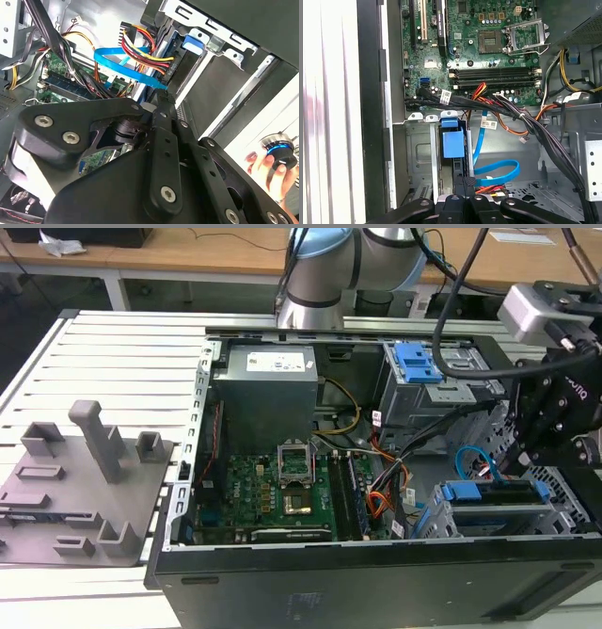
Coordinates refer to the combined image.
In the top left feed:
Hey, which is nearer the camera, the round knob at pixel [276, 144] or point [214, 158]? Reply in plain English.
Looking at the round knob at pixel [276, 144] and point [214, 158], the camera sits closer to point [214, 158].
Tell me the distance between the camera and point [214, 166]. Give it in m. Reply in plain English.
The camera is separated from point [214, 166] by 0.090 meters.
Estimate, in the real 3D scene, the distance from point [17, 8] to the round knob at pixel [276, 144]. Give it in m. Reply in plain English.
The actual distance between point [17, 8] and the round knob at pixel [276, 144] is close to 0.464 meters.
How far is point [44, 25] from me, looking through this camera, in m? Reply in plain English.
The scene depth at point [44, 25] is 0.180 meters.
Range to point [17, 8], in m? Reply in plain English.
In this image, the depth of point [17, 8] is roughly 0.144 meters.
depth of point [192, 201]
Give it in m. Reply in plain English.
In camera coordinates, point [192, 201] has a depth of 0.074 meters.
So is point [100, 157] further from the camera than 0.64 meters, would you say? Write 1 for yes and 0 for no.
0
what depth is point [34, 41] at
Give it in m. Reply in plain English.
The distance from the camera to point [34, 41] is 0.257 meters.
